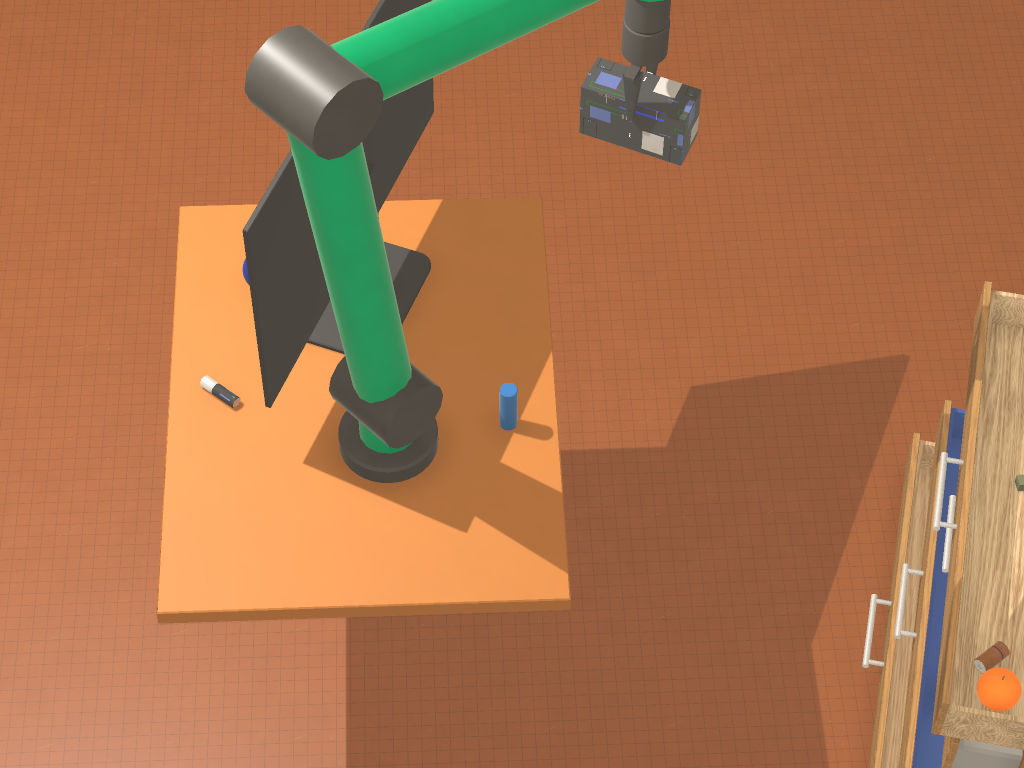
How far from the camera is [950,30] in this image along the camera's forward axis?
4808mm

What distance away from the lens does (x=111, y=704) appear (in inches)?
149.97

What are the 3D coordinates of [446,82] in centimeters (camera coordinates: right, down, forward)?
(-13.7, -63.2, 469.9)

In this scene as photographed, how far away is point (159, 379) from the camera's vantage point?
4.224 metres

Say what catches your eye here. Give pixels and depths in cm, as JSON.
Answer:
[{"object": "box", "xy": [654, 114], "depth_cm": 314.0}]

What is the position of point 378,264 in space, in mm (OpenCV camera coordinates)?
(-169, -151, 2839)

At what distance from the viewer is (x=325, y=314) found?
11.073 feet

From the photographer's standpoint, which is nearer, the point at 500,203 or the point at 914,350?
the point at 500,203

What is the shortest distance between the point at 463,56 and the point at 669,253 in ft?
5.821

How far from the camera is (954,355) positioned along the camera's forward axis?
427.9cm

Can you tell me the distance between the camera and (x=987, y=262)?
173.97 inches

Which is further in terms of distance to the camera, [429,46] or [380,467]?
[380,467]

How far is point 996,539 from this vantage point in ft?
11.437

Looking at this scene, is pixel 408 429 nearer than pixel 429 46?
No

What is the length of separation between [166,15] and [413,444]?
1927 millimetres

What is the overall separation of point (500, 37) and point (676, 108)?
0.477 metres

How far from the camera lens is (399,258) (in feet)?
11.295

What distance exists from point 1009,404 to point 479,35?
53.11 inches
